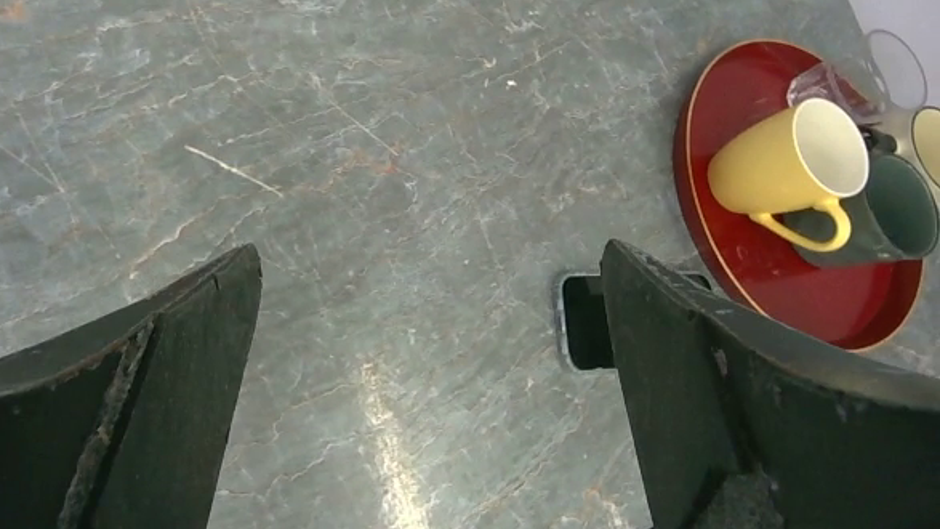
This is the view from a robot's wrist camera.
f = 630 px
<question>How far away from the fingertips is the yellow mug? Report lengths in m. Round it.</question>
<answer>0.42 metres</answer>
